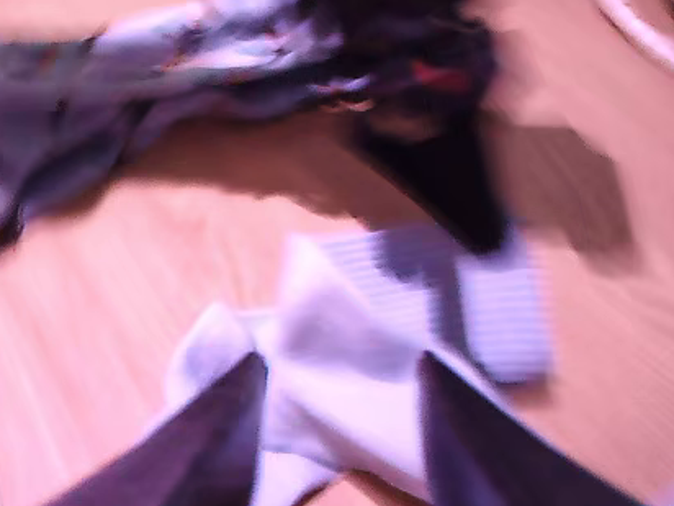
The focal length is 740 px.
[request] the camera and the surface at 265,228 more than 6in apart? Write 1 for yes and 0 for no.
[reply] 1
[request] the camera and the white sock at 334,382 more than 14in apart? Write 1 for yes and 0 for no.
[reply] 0
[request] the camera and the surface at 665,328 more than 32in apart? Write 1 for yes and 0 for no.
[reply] 0
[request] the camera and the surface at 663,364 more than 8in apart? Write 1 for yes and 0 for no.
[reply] 1
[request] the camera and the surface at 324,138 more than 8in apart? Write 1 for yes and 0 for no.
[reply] 1
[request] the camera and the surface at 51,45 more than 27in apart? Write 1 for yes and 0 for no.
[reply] 0
